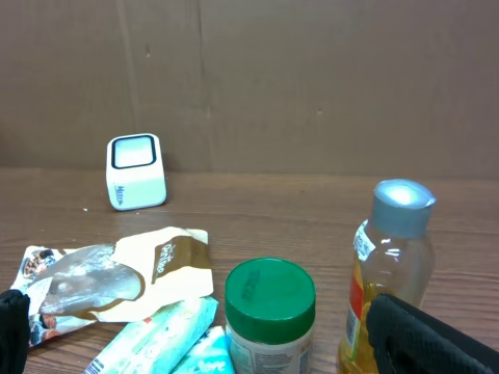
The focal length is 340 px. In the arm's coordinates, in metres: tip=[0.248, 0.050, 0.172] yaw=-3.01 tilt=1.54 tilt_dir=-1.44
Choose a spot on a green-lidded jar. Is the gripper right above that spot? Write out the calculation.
Green-lidded jar: pixel (270, 291)
Going straight down, the gripper lands: below the image
Gap right in the image ≈ 0.038 m
Gap up in the image ≈ 0.113 m
Image right, in the arm's axes = (cos(yaw), sin(yaw)) = (cos(-3.01), sin(-3.01)) = (-0.991, -0.131)
Image up, in the arm's axes = (-sin(yaw), cos(yaw)) = (0.131, -0.991)
Move = gap right * image right + gap up * image up = 0.038 * (-0.991, -0.131) + 0.113 * (0.131, -0.991) = (-0.023, -0.117) m
Target = tip + move = (0.248, 0.050) + (-0.023, -0.117) = (0.225, -0.067) m
Distance to move = sqrt((-0.023)^2 + (-0.117)^2) = 0.119 m
Lined up (within 0.02 m)? 0.119 >= 0.02, so no
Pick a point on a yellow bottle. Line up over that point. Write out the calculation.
Yellow bottle: pixel (393, 254)
Going straight down, the gripper lands: below the image
Gap right in the image ≈ 0.107 m
Gap up in the image ≈ 0.092 m
Image right, in the arm's axes = (cos(yaw), sin(yaw)) = (cos(-3.01), sin(-3.01)) = (-0.991, -0.131)
Image up, in the arm's axes = (-sin(yaw), cos(yaw)) = (0.131, -0.991)
Move = gap right * image right + gap up * image up = 0.107 * (-0.991, -0.131) + 0.092 * (0.131, -0.991) = (-0.094, -0.105) m
Target = tip + move = (0.248, 0.050) + (-0.094, -0.105) = (0.154, -0.055) m
Distance to move = sqrt((-0.094)^2 + (-0.105)^2) = 0.141 m
Lined up before the move (within 0.02 m)? 0.141 >= 0.02, so no
